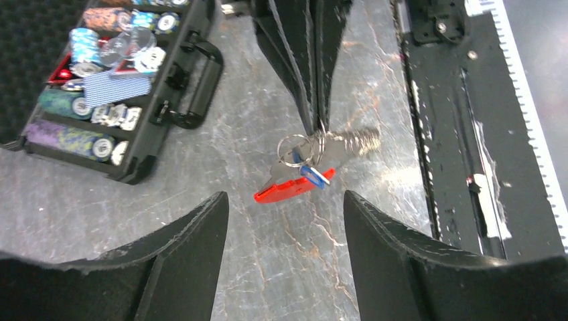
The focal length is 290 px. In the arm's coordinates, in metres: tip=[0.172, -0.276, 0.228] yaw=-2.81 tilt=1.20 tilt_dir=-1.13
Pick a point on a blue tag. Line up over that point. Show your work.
Blue tag: pixel (315, 175)
Spot straight below the gripper: (334, 228)
Error right in the image ≈ 0.008 m, ignoring height (the point only appears left of the landing spot because of the viewpoint)
Error up in the image ≈ 0.021 m
Image right, in the arm's axes = (cos(yaw), sin(yaw)) = (cos(-2.81), sin(-2.81)) = (-0.946, -0.326)
Image up, in the arm's axes = (-sin(yaw), cos(yaw)) = (0.326, -0.946)
Move = error right * image right + error up * image up = 0.008 * (-0.946, -0.326) + 0.021 * (0.326, -0.946) = (-0.001, -0.022) m
Goal = tip + move = (0.172, -0.276) + (-0.001, -0.022) = (0.171, -0.298) m
Length of the move = sqrt((-0.001)^2 + (-0.022)^2) = 0.022 m
Already lined up (within 0.02 m)? 0.022 >= 0.02, so no
